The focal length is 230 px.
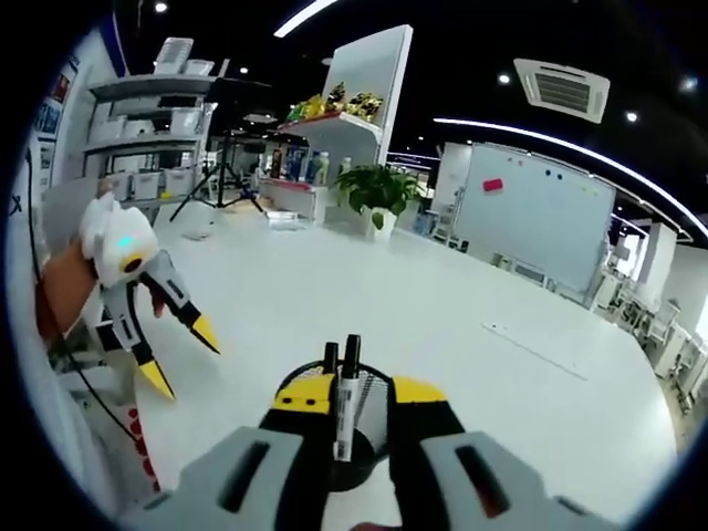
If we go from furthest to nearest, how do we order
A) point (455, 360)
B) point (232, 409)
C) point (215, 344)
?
point (455, 360) > point (215, 344) > point (232, 409)

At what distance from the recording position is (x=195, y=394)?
0.578 feet

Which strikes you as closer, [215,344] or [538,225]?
[215,344]

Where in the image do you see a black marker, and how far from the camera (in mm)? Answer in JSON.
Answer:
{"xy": [346, 396], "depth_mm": 149}

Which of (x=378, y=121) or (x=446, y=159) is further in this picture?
(x=446, y=159)

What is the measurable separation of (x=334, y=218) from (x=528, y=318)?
0.929m

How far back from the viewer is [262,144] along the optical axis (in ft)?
17.838

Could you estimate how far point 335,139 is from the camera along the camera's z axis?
4.187ft

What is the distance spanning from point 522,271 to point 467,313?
1.907m

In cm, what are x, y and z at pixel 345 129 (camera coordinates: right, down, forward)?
(-10.4, -70.2, 105.5)

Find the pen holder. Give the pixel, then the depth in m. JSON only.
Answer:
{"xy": [365, 437], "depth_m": 0.181}

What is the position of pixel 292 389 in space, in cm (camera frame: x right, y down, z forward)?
(-3.0, 5.0, 8.1)

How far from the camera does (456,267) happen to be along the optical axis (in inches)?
31.14

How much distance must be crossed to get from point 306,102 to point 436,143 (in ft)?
14.923

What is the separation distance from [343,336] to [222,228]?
679 millimetres

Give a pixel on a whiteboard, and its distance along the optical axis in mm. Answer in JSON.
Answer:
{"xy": [529, 232], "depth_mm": 997}

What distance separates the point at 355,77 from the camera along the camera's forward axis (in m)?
1.131

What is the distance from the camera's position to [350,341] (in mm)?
163

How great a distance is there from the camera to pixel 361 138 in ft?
3.739

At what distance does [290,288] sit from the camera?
448mm
